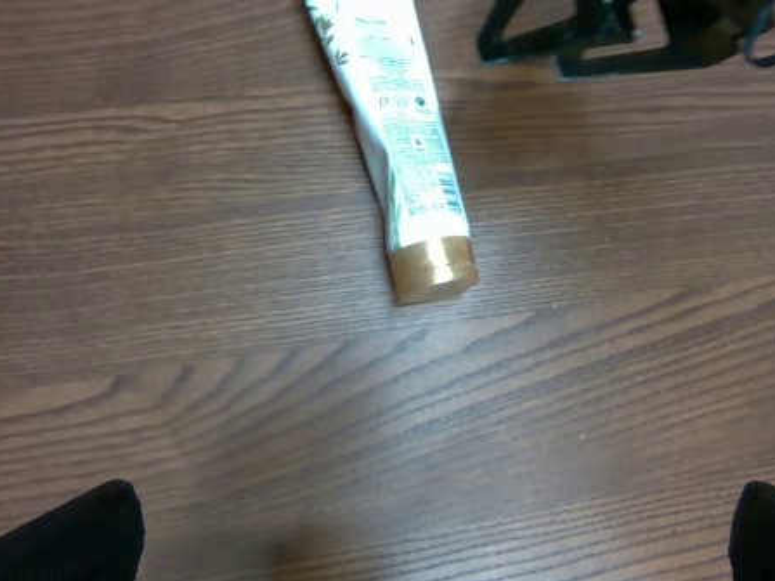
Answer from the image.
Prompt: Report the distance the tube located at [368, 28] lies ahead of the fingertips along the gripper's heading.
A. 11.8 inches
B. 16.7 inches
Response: A

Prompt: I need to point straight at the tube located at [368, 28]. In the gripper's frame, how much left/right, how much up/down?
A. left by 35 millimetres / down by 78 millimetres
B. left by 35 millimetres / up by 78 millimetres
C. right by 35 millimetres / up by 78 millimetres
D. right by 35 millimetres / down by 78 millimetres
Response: B

